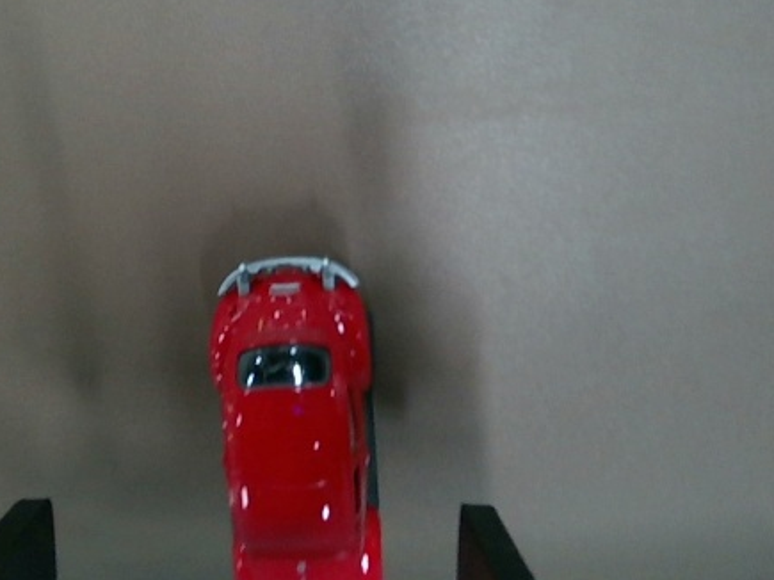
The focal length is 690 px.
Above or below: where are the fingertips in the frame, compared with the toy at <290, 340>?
below

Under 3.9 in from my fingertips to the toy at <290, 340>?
yep

